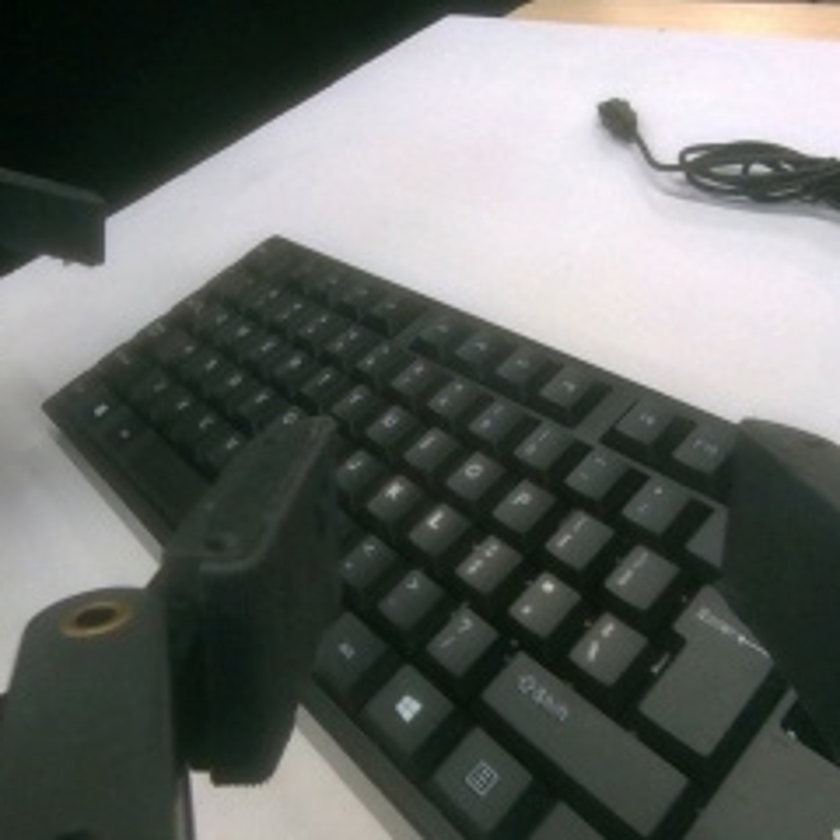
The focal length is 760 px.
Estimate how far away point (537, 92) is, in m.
0.446
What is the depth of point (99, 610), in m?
0.065
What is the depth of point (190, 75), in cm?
56.0
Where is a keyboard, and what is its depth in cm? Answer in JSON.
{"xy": [551, 694], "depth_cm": 16.6}
